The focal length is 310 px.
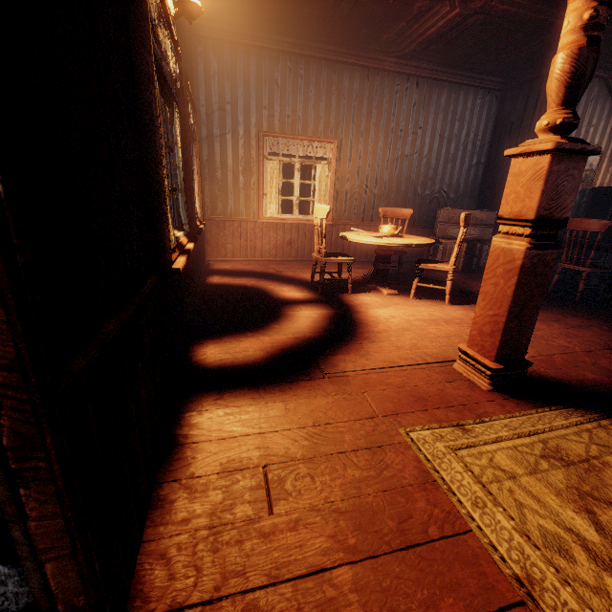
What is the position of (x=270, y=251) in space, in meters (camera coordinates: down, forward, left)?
(-1.16, 6.58, 0.77)

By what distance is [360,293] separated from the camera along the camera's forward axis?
180 inches

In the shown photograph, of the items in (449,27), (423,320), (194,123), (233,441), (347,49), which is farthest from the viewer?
(347,49)

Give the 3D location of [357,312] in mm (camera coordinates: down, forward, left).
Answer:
(76, 3754, -628)

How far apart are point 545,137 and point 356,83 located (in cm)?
531

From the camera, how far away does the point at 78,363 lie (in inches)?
29.5

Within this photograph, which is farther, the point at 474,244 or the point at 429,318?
the point at 474,244

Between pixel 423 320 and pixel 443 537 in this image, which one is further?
pixel 423 320

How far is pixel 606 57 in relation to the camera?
548 cm

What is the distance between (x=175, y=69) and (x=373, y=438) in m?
3.04

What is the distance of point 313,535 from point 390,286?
4035mm

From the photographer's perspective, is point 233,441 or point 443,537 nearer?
point 443,537

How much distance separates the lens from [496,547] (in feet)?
3.91

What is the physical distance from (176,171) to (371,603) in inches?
127

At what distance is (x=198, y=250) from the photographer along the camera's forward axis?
4480 mm

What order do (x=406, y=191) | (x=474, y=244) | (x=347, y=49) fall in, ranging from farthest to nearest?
(x=406, y=191) > (x=474, y=244) > (x=347, y=49)

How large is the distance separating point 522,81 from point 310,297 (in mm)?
6506

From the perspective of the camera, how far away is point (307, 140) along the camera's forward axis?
602 centimetres

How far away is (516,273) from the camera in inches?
80.0

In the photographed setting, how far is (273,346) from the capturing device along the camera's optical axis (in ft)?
9.06

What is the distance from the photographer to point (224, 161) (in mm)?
5832

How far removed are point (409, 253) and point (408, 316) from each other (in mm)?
4228

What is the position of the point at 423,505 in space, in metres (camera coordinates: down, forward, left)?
(0.89, 1.37, -0.52)
